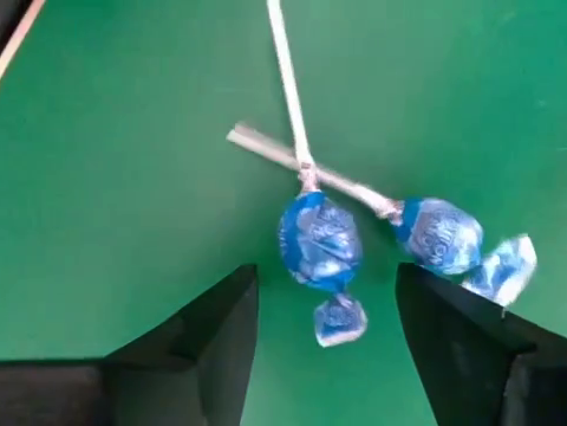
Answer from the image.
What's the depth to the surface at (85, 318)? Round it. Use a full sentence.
The z-distance from the camera to the surface at (85, 318) is 0.12 m.

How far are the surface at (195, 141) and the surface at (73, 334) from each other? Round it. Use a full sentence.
In the real scene, the surface at (195, 141) and the surface at (73, 334) are separated by 0.07 m, point to point.

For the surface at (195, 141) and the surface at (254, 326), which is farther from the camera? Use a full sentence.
Of the pair the surface at (195, 141) and the surface at (254, 326), the one farther out is the surface at (195, 141).

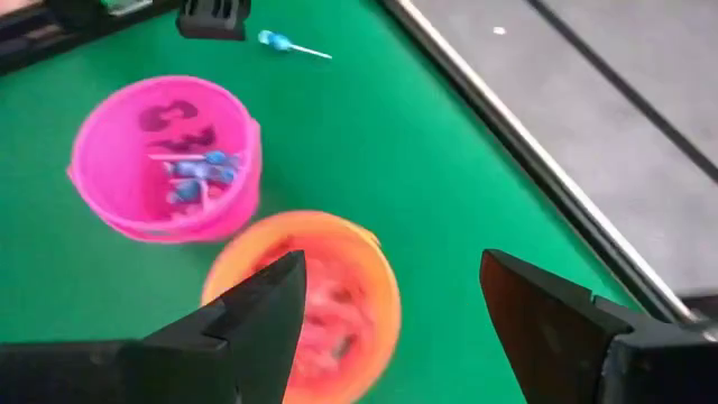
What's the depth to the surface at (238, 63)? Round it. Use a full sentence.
The z-distance from the camera to the surface at (238, 63) is 0.49 m.

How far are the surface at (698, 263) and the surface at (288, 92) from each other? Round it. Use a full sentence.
In the real scene, the surface at (698, 263) and the surface at (288, 92) are separated by 1.71 m, point to point.

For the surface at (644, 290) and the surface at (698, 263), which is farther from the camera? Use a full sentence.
Of the pair the surface at (644, 290) and the surface at (698, 263), the one farther out is the surface at (698, 263).

